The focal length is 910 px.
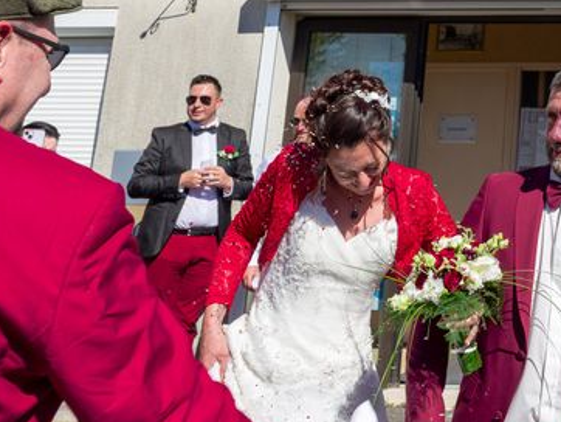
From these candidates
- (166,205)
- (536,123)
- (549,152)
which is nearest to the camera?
(549,152)

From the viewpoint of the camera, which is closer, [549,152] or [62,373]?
[62,373]

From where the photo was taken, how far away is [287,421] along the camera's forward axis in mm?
3626

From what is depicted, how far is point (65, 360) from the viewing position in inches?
54.2

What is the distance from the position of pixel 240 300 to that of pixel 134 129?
2398mm

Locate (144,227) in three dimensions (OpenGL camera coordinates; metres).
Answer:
(-1.07, -0.13, -7.33)

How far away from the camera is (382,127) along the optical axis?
3692mm

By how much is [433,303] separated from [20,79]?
1799 mm

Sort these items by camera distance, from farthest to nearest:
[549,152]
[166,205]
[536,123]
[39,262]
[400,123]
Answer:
1. [536,123]
2. [400,123]
3. [166,205]
4. [549,152]
5. [39,262]

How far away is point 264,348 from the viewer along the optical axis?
12.5ft

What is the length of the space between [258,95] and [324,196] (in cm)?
583

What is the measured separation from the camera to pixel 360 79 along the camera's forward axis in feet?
12.8

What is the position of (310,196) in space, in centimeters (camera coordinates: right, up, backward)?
(13, 6, -403)

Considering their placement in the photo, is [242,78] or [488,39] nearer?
[242,78]

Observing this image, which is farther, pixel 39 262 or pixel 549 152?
pixel 549 152

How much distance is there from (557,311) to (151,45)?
7993 millimetres

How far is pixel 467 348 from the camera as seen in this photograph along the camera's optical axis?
119 inches

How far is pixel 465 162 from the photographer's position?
43.5ft

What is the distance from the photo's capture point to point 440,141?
43.8ft

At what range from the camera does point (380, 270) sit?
3.81 metres

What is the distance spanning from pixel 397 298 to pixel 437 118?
10.6 m

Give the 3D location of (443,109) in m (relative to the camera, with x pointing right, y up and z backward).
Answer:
(2.41, 1.50, -13.43)

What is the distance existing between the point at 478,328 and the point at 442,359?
0.26 m
